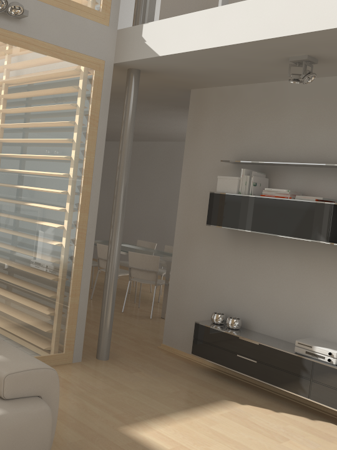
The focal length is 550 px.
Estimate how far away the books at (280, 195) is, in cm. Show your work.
Edge pixels: (262, 193), (296, 196)
Physical size: about 28.5 cm
Size in pixels = sqrt((296 - 262)^2 + (196 - 193)^2) = 34 px
Depth = focal length * physical size / size in pixels = 550 * 28.5 / 34 = 461.0 cm
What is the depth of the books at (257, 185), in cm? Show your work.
Edge pixels: (258, 172), (258, 195)
Physical size: about 20.6 cm
Size in pixels = 195 - 172 = 23 px
Depth = focal length * physical size / size in pixels = 550 * 20.6 / 23 = 492.6 cm
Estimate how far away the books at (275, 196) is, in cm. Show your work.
Edge pixels: (261, 194), (294, 197)
Physical size: about 27.8 cm
Size in pixels = sqrt((294 - 261)^2 + (197 - 194)^2) = 33 px
Depth = focal length * physical size / size in pixels = 550 * 27.8 / 33 = 463.3 cm
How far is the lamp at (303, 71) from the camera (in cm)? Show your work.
Edge pixels: (289, 62), (317, 62)
Physical size: about 20.9 cm
Size in pixels = 317 - 289 = 28 px
Depth = focal length * physical size / size in pixels = 550 * 20.9 / 28 = 410.5 cm
